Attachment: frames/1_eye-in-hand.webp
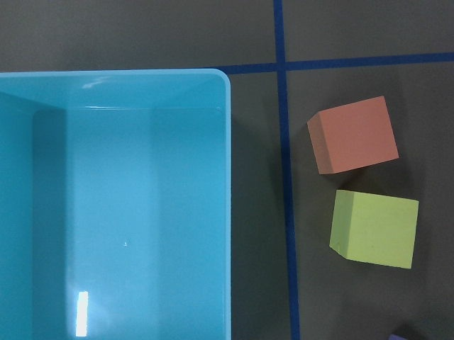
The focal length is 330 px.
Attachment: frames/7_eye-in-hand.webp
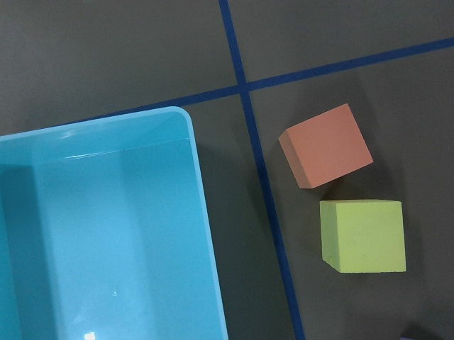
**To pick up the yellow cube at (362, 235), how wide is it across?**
Approx. 7.8 cm

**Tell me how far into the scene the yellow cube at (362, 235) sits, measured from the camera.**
Approx. 30.0 cm

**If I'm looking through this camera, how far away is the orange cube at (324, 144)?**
Approx. 30.5 cm

